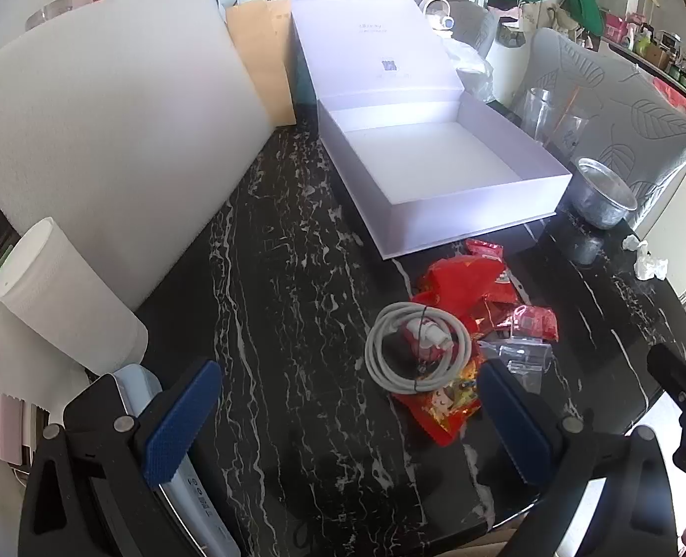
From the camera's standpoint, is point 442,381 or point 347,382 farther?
point 347,382

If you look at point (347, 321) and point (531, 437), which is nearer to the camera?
point (531, 437)

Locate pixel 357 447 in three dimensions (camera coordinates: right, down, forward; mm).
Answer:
(9, 106, 170)

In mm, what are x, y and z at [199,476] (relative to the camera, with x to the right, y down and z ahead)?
(-95, 132, 154)

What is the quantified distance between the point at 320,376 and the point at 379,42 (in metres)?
0.438

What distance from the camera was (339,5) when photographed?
13.34 inches

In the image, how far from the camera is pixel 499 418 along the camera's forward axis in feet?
0.275

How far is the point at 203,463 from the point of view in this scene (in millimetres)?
160

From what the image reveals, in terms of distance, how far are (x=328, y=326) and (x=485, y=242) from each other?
0.525ft

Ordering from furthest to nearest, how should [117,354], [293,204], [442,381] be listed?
[293,204] → [117,354] → [442,381]

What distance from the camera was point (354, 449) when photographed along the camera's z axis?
0.556 feet

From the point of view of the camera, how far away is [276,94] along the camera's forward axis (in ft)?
1.170

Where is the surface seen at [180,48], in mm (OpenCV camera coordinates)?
(-161, -221, 202)

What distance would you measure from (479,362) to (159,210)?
0.273 metres

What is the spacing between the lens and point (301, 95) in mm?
418

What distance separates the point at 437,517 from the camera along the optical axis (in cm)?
13.9

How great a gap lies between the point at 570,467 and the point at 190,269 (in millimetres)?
289

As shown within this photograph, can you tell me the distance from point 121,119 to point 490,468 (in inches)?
14.20

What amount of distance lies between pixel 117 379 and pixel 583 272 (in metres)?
0.411

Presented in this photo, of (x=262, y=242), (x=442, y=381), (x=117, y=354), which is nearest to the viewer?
(x=442, y=381)

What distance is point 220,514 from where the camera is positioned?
0.140 meters

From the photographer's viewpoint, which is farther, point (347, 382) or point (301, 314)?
point (301, 314)

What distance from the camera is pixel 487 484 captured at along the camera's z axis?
14.8 centimetres
